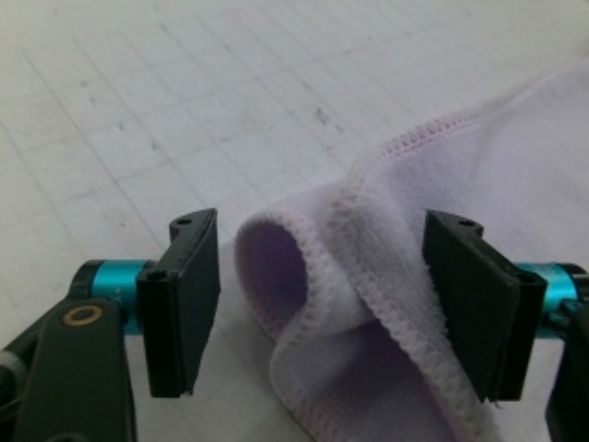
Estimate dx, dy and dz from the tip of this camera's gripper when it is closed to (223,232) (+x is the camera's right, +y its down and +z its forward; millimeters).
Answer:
(-29, -4, 16)

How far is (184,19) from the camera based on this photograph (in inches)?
7.42

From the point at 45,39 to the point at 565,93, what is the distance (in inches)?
9.51

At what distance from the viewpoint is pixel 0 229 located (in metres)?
0.109

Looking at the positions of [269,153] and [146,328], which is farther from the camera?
[269,153]

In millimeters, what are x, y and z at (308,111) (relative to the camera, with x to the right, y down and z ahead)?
(6, -48, 177)

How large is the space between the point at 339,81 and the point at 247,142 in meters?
0.069

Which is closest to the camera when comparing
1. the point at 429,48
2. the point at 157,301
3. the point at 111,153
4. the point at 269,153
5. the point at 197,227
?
the point at 157,301

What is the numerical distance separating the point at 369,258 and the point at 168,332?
0.045 m

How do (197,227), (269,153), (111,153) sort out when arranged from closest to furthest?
1. (197,227)
2. (111,153)
3. (269,153)

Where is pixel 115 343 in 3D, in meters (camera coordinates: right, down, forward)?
(-0.027, 0.018, 0.059)

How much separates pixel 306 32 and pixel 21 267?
176 mm

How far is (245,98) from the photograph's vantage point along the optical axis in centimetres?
16.9

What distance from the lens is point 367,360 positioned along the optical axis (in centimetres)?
9.7

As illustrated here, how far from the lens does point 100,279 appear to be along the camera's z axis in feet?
0.241

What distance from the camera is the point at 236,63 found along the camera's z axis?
7.12 inches

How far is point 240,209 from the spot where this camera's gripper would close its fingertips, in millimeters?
36

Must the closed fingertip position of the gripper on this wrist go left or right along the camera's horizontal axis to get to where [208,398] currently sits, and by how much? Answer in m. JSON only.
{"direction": "left", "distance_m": 0.028}

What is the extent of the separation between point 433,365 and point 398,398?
0.017 meters

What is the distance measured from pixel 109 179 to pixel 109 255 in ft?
0.092

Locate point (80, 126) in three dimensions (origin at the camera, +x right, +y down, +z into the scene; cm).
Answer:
(-7.5, -3.3, 13.6)

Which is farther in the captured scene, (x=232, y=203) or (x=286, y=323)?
(x=232, y=203)

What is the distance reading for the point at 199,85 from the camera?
6.51 inches

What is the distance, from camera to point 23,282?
4.05 inches

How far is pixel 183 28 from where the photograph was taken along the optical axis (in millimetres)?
185

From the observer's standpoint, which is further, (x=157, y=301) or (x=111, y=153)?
(x=111, y=153)

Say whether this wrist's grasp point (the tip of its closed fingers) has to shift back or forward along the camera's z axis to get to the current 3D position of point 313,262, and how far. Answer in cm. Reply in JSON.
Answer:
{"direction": "back", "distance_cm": 3.2}
